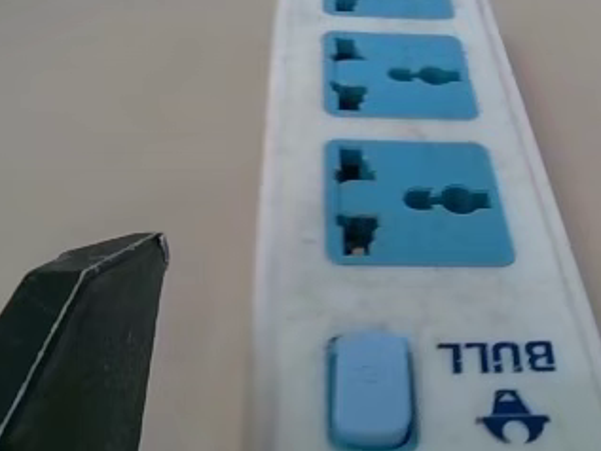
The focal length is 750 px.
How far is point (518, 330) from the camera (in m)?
0.11
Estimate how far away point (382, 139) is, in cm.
14.6
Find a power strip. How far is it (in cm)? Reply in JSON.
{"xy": [442, 427], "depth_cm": 10.1}
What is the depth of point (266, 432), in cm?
9.9
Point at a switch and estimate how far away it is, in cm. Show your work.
Pixel: (370, 360)
Opposite edges: (330, 392), (412, 392)
Size in pixels = 412 − 330 = 82 px
True size ≈ 1.1 cm
Distance = focal length × true size ÷ size in pixels = 750 × 1.1 ÷ 82 = 10.1 cm
